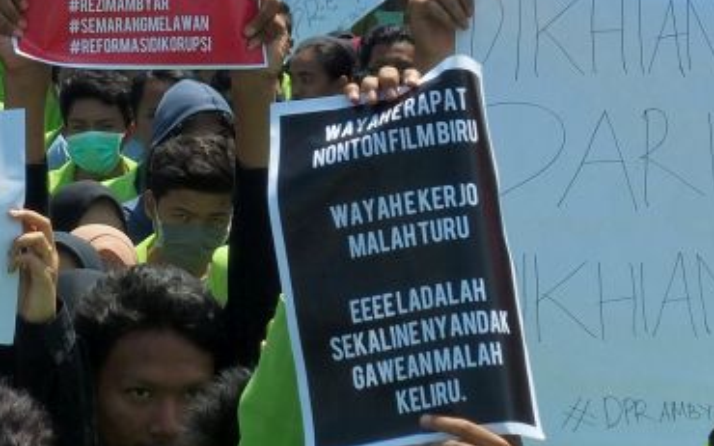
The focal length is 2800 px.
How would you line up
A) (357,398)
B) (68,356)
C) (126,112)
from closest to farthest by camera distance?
1. (357,398)
2. (68,356)
3. (126,112)

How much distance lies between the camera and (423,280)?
404 cm

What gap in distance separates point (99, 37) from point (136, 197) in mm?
2247

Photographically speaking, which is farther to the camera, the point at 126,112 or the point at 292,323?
the point at 126,112

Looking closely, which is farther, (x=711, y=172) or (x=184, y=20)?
(x=184, y=20)

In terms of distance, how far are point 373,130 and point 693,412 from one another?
775 mm

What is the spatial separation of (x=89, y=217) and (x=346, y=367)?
104 inches

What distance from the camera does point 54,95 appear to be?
9786 millimetres

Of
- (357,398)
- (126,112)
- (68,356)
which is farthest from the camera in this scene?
(126,112)

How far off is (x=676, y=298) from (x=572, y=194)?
0.24 metres

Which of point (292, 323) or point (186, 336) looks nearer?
point (292, 323)

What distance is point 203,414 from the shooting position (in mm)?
4574

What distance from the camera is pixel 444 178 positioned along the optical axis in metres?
4.09

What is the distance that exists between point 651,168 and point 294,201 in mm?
752

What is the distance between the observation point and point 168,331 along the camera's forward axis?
5.04m

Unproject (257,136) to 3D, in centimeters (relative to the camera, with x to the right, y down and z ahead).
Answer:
(-19, -17, 538)

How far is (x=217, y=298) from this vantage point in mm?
5536

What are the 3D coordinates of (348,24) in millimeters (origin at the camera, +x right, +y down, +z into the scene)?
(-28, -640, 9034)

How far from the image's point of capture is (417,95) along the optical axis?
162 inches

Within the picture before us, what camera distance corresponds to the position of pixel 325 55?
8.20m

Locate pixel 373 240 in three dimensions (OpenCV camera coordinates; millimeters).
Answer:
(24, 25, 4067)

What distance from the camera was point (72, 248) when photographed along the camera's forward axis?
5712 mm

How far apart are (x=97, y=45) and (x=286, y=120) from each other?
137cm
